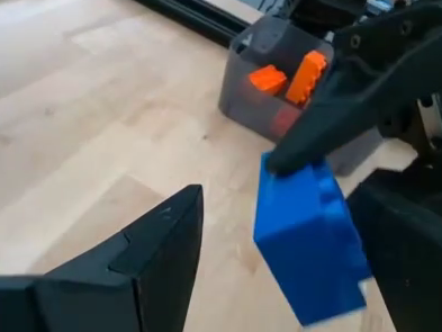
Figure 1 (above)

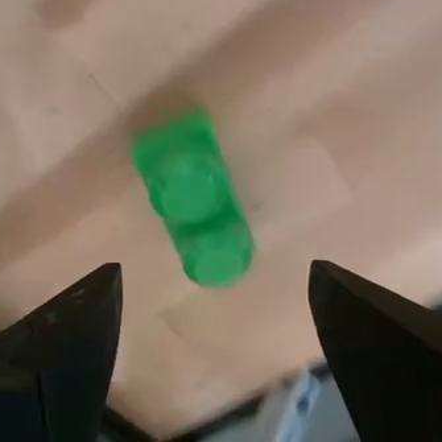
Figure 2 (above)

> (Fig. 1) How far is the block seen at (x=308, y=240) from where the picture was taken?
9.7cm
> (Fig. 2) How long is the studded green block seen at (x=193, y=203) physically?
7.3cm
